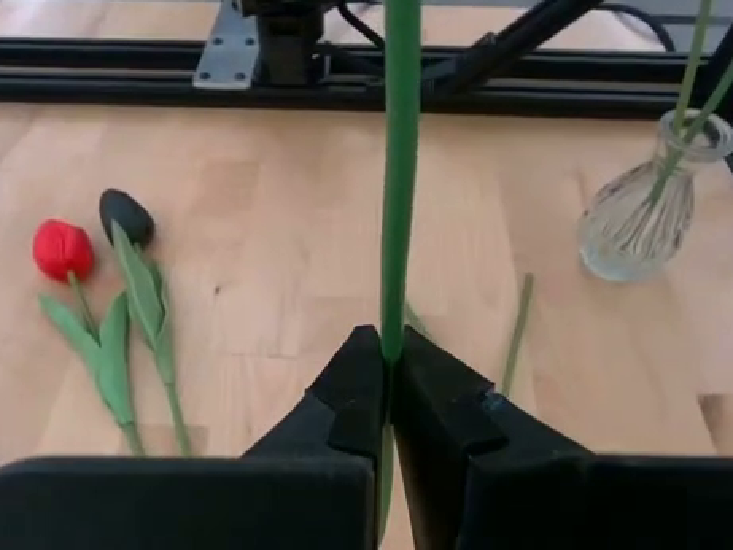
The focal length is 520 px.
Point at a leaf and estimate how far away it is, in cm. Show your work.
Pixel: (145, 302)
Opposite edges: (127, 237), (156, 347)
Size in the image = sqrt((156 - 127)^2 + (347 - 237)^2) = 114 px
Actual size: about 7.5 cm
Depth = focal length * actual size / size in the image = 520 * 7.5 / 114 = 34.2 cm
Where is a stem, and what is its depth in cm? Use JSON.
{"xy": [689, 78], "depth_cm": 26.0}
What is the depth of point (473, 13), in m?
0.545
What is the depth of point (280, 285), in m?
0.349
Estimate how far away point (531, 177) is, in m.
0.404
